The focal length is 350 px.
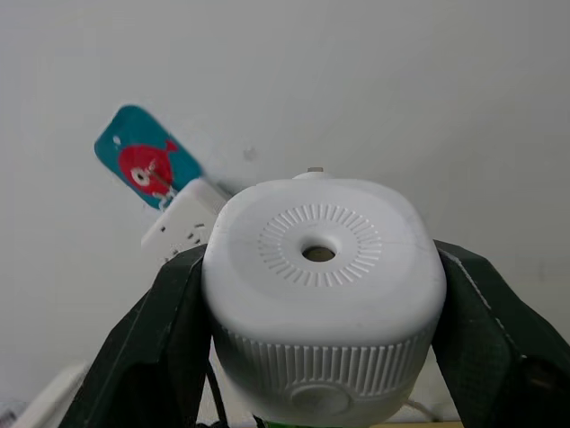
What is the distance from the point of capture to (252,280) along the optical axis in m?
0.075

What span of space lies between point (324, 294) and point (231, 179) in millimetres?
196

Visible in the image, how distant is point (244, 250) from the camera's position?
82 mm

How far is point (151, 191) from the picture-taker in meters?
0.285

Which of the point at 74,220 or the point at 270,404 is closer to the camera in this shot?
the point at 270,404

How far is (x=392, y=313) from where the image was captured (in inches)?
2.70

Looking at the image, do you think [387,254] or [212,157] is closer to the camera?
[387,254]

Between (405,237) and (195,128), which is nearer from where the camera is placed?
(405,237)

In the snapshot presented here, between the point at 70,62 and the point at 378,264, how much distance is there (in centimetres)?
26.0

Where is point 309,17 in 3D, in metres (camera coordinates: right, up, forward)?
(0.014, 0.108, 0.191)

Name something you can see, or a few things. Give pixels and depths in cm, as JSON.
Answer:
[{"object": "mosquito repellent heater", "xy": [321, 269], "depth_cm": 8.0}]

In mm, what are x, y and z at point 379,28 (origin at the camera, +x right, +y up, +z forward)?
(51, 100, 186)

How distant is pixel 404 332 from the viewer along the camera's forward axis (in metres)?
0.068

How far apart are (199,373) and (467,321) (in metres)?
0.058

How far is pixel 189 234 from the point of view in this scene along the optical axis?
0.827ft

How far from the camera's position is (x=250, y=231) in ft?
0.290

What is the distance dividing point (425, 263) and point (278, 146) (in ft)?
0.564

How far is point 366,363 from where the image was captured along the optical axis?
0.227ft
